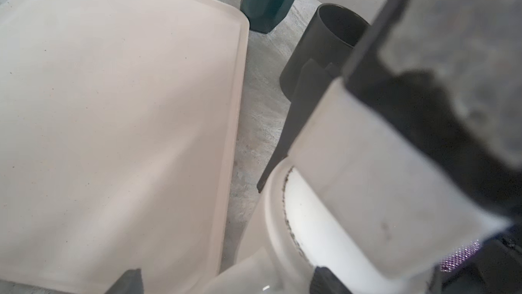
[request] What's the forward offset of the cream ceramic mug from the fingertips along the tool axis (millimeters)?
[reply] 12 millimeters or so.
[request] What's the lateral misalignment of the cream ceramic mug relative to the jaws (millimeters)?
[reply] Maybe 27 millimeters right.
